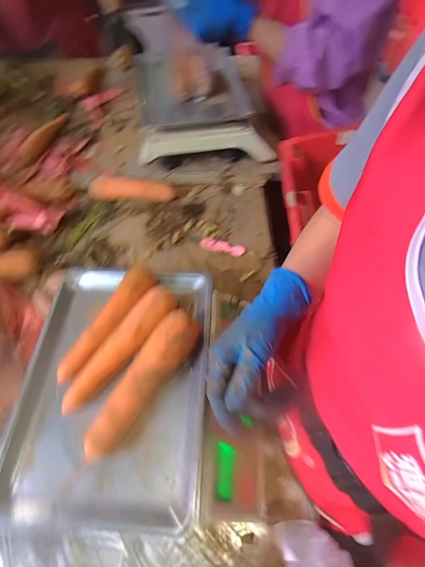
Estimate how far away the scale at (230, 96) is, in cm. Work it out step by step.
Edges: (163, 6), (163, 159)
Real span ≈ 36.6 cm
Span in the image = 159 − 6 = 153 px
Focal length ≈ 310 px
Depth = focal length × real span ÷ span in the image = 310 × 36.6 ÷ 153 = 74.2 cm
